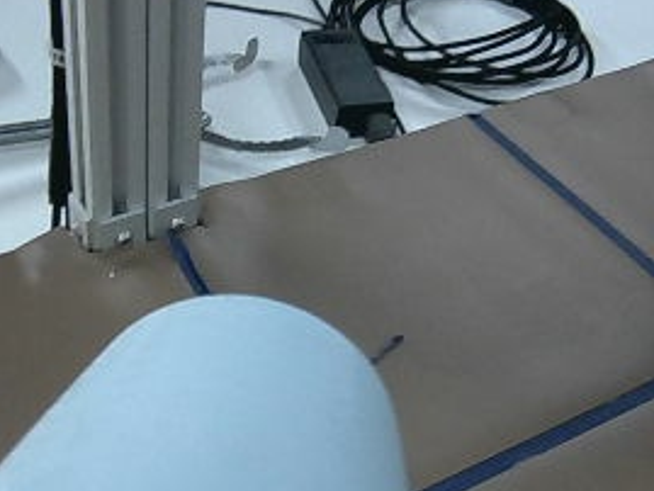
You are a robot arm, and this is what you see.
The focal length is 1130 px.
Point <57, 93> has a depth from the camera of 0.566 m.
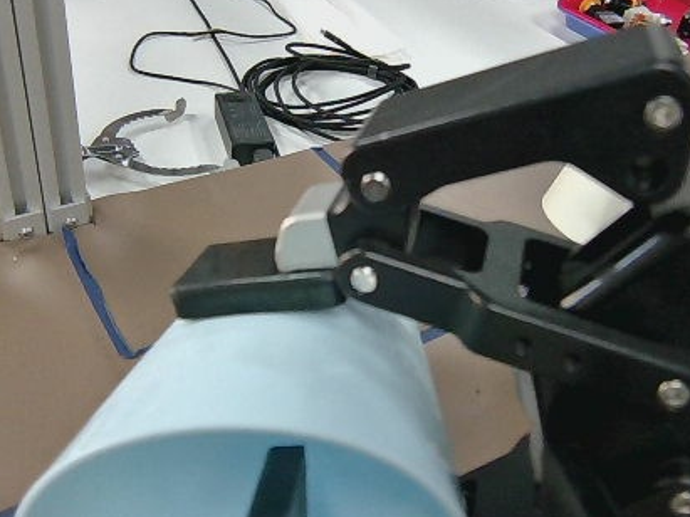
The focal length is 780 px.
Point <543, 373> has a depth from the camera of 0.142 m.
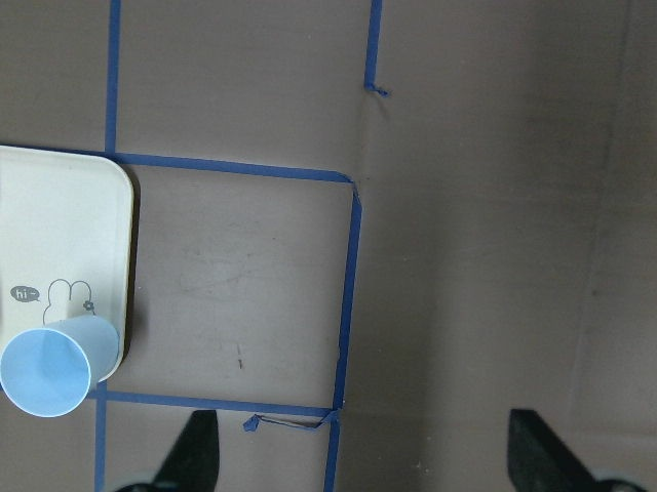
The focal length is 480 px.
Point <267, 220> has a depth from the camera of 0.463 m.
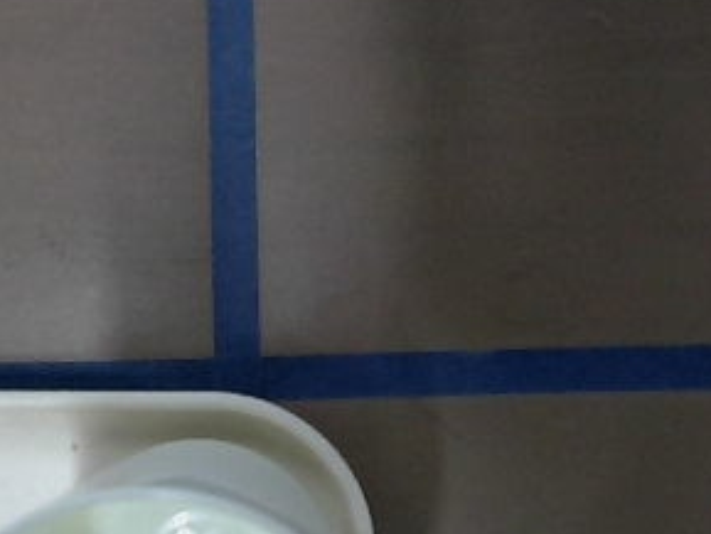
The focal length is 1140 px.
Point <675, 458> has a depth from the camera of 0.233 m.
